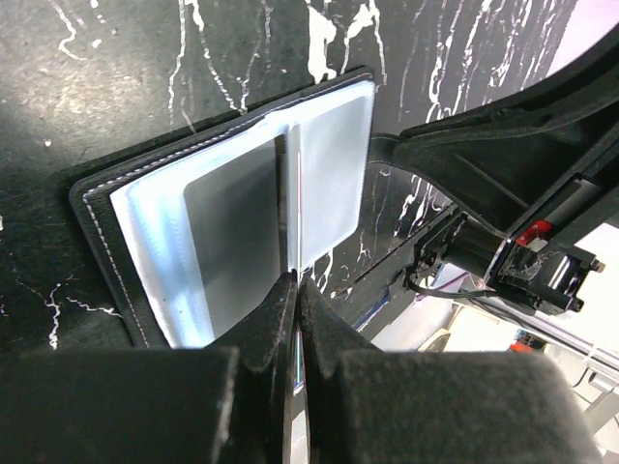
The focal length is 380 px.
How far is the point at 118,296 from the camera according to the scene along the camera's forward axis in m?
0.137

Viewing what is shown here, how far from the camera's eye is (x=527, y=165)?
0.626ft

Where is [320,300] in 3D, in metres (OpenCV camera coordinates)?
(0.005, 0.020, 0.114)

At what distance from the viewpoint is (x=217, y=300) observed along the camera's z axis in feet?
0.534

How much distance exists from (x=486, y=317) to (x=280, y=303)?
825 mm

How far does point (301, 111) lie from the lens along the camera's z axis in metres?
0.161

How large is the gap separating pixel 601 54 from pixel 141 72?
0.194 m

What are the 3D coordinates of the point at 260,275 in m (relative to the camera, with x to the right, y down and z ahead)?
(-0.020, 0.020, 0.182)

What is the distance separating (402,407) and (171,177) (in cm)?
10.9

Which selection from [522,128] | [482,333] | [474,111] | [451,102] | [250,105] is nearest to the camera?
[250,105]

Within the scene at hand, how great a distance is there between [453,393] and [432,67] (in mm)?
268

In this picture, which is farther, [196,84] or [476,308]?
[476,308]

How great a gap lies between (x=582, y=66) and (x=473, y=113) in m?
0.050

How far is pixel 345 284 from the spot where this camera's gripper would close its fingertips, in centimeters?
16.0

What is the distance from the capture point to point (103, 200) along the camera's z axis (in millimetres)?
114

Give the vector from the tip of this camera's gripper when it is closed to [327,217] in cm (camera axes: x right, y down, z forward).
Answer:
(1.6, -2.9, 6.2)

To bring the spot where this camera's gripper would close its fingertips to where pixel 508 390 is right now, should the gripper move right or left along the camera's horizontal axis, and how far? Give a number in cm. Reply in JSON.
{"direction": "right", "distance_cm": 1.9}

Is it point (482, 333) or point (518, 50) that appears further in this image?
point (482, 333)

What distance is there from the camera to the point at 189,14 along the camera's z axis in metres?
0.115

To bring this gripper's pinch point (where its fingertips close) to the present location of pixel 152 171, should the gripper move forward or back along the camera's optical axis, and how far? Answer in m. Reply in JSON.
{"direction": "back", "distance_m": 0.029}

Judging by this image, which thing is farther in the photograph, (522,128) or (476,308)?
(476,308)

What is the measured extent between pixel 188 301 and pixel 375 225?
0.183 m

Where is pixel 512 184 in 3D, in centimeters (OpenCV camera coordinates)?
(11.1, -2.7, 19.9)

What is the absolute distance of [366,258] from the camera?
1.025 feet

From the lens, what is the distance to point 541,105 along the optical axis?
0.614 feet

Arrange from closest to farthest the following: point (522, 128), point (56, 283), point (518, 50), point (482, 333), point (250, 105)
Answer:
point (56, 283), point (250, 105), point (522, 128), point (518, 50), point (482, 333)

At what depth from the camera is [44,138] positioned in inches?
3.92
